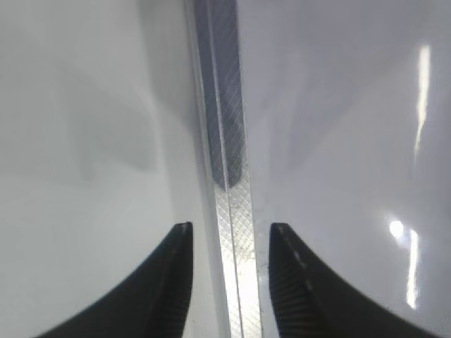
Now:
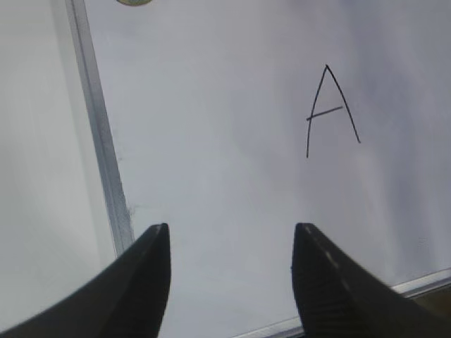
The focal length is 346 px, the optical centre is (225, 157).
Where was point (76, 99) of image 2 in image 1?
[172, 121]
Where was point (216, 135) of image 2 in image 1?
[435, 200]
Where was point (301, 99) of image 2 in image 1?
out of view
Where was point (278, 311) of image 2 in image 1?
out of view
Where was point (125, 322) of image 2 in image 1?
on the gripper
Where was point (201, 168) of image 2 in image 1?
[393, 260]
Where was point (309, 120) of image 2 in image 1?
out of view
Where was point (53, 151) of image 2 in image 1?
[117, 237]
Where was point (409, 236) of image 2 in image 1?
out of view
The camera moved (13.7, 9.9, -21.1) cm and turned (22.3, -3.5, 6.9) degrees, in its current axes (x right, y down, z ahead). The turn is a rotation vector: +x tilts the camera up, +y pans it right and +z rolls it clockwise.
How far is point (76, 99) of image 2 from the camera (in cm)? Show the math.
Match in image 1: (172, 121)
Lens distortion: small
Corrected for the turn = (172, 121) rotated by (-22.3, 3.5, -6.9) degrees = (196, 264)
Disparity in y = 264 − 99 = 165 px
Pixels from centre = 264 − 157 = 107 px
Depth = (focal length × move down − pixels from centre × move ahead) ÷ disparity = (346 × 9.9 − 107 × (-21.1)) ÷ 165 = (3425.4 − (-2257.7)) ÷ 165 = 5683.1 ÷ 165 = 34.4 cm
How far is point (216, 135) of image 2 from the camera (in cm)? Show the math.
Match in image 1: (435, 200)
Lens distortion: small
Corrected for the turn = (435, 200) rotated by (-22.3, 3.5, -6.9) degrees = (507, 323)
Disparity in x = 507 − 216 = 291 px
Pixels from centre = 507 − 225 = 282 px
Depth = (focal length × move right − pixels from centre × move ahead) ÷ disparity = (346 × 13.7 − 282 × (-21.1)) ÷ 291 = (4740.2 − (-5950.2)) ÷ 291 = 10690.4 ÷ 291 = 36.7 cm
